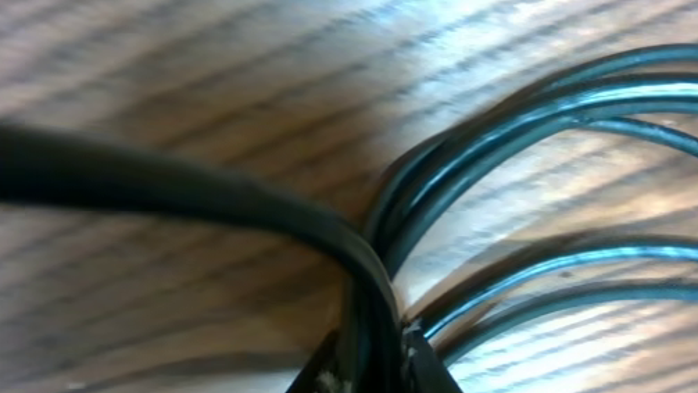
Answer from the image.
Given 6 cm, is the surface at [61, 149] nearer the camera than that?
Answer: no
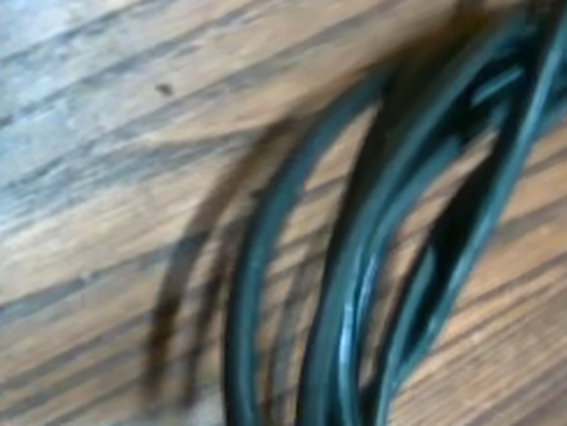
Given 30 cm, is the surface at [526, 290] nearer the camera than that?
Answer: yes
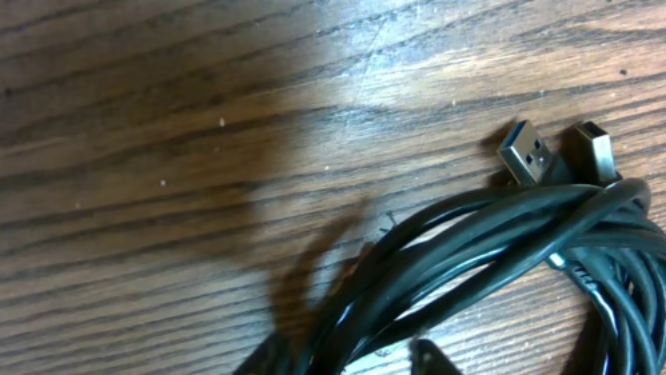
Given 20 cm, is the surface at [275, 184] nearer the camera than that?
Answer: yes
